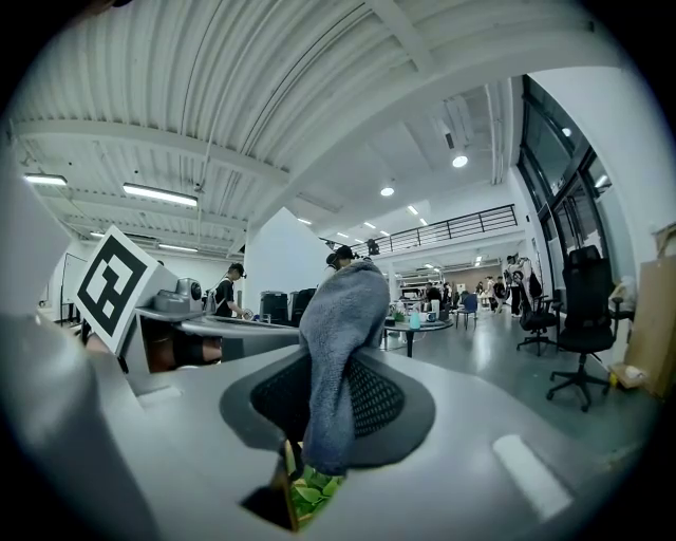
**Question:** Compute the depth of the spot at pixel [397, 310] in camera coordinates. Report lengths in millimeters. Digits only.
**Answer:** 1645

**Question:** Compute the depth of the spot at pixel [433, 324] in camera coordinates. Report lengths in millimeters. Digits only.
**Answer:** 1187

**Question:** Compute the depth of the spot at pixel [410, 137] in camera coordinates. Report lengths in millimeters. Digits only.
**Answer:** 3832

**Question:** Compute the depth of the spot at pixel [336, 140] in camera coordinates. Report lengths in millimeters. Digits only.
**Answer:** 1249

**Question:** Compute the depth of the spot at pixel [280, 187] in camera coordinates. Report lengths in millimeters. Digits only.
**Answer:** 2040

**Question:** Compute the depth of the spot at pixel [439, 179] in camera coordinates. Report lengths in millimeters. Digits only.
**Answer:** 5261

